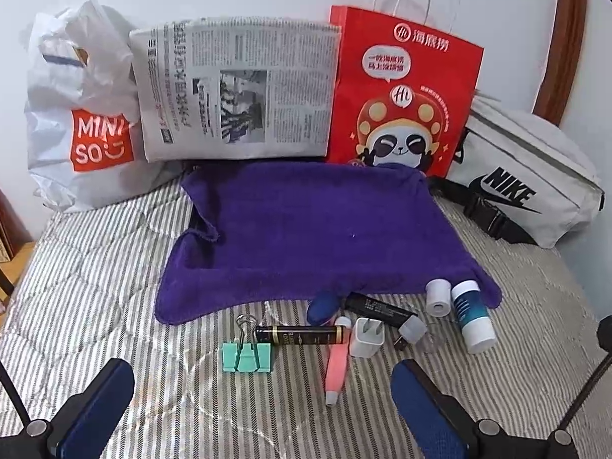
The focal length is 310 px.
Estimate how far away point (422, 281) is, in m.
0.303
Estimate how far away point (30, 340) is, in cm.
26.5
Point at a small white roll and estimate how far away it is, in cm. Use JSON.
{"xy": [439, 297], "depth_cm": 28.3}
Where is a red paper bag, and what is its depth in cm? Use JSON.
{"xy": [407, 95], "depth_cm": 35.5}
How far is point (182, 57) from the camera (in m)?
0.311
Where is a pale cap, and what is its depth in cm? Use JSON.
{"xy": [413, 331], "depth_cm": 26.1}
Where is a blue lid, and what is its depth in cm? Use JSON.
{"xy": [324, 306], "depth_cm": 26.6}
